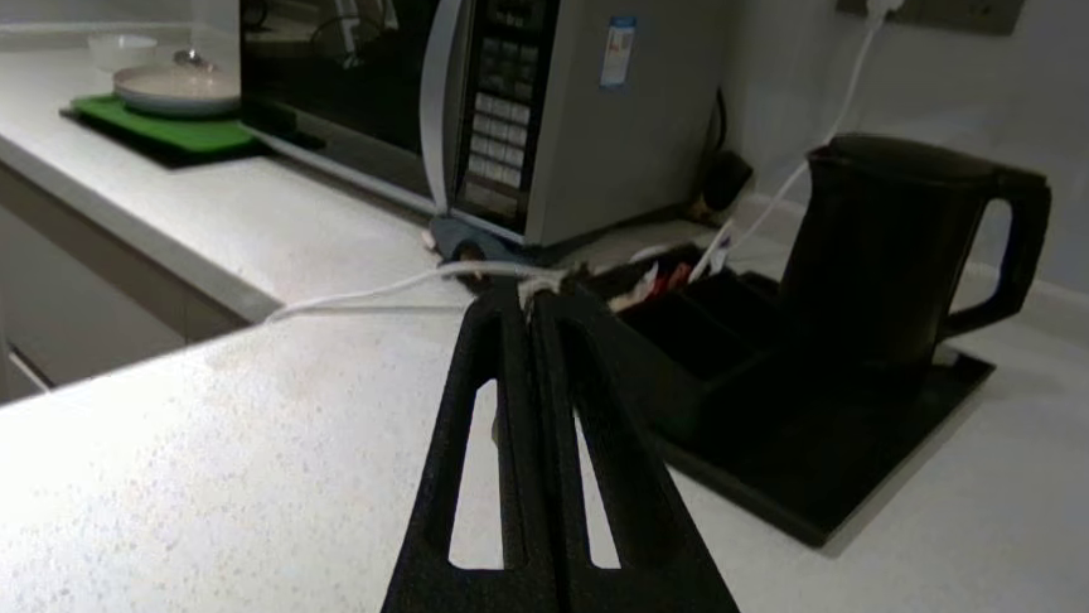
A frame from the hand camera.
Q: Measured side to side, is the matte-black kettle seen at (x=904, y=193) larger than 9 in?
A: No
